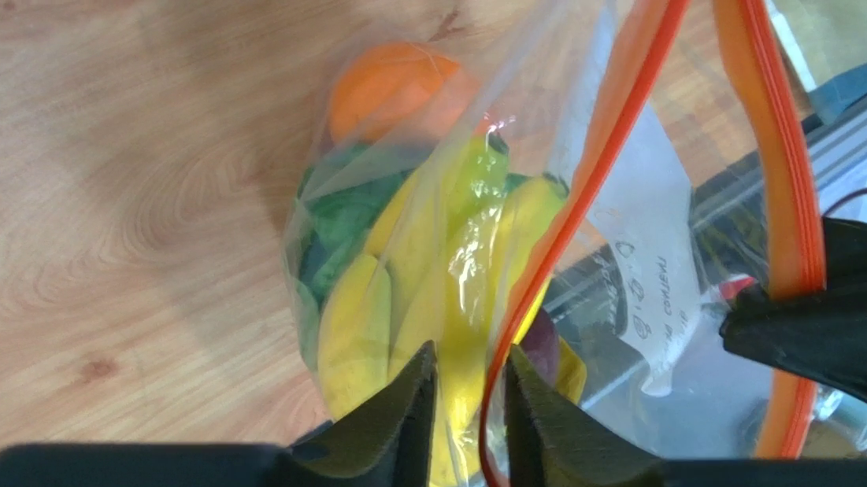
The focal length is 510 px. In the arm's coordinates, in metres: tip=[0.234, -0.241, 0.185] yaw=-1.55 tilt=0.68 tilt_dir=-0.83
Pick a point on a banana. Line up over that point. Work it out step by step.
Banana: pixel (454, 186)
Spot straight below the gripper: (471, 353)
Gap right in the image: about 0.006 m (measured in the arm's xy plane; from this camera angle, the point appears left of the landing spot)
Gap up in the image: about 0.044 m
Image right, in the arm's axes = (cos(yaw), sin(yaw)) = (cos(-1.55), sin(-1.55)) = (0.021, -1.000)
Image up, in the arm's axes = (-sin(yaw), cos(yaw)) = (1.000, 0.021)
Move = gap right * image right + gap up * image up = 0.006 * (0.021, -1.000) + 0.044 * (1.000, 0.021) = (0.044, -0.005) m
New position = tip + move = (0.234, -0.241) + (0.044, -0.005) = (0.278, -0.246) m
Length of the move = sqrt(0.044^2 + (-0.005)^2) = 0.044 m
Lined up already (within 0.02 m)? 0.044 >= 0.02, so no
